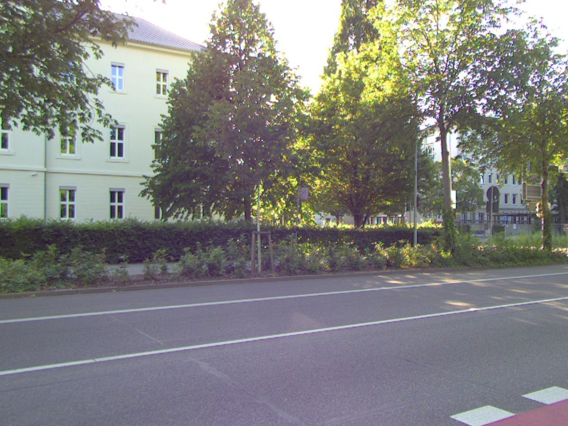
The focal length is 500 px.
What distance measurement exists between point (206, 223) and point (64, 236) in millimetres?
5423

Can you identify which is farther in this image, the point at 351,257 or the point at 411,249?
the point at 411,249

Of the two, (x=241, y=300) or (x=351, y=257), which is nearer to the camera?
(x=241, y=300)

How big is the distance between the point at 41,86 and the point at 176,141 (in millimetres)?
12707

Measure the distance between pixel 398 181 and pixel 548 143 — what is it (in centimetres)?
715

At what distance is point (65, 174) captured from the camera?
3102 centimetres

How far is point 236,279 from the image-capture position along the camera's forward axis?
13682 millimetres

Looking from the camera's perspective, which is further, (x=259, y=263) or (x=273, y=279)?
(x=259, y=263)

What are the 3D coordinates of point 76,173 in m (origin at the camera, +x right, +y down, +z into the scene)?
(-13.25, -2.42, 31.32)

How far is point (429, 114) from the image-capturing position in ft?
59.2

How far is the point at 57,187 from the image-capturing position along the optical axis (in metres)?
30.9

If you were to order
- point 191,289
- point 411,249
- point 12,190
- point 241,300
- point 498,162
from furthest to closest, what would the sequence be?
point 12,190
point 498,162
point 411,249
point 191,289
point 241,300

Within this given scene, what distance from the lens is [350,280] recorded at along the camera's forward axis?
13.4 m

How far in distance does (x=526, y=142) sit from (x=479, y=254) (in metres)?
7.11

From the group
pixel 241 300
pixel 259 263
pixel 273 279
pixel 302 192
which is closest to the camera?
pixel 241 300

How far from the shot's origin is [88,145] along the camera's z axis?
3171cm

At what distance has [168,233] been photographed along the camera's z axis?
1912 centimetres

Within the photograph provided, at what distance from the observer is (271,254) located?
16450 mm

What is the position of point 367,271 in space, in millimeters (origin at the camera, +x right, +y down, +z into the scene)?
(2680, 1805, 16134)

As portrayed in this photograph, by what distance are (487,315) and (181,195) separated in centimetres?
1780

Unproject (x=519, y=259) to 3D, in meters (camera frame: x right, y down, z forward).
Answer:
(9.66, 1.84, 20.76)

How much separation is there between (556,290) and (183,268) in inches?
367

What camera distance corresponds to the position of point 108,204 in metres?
39.8
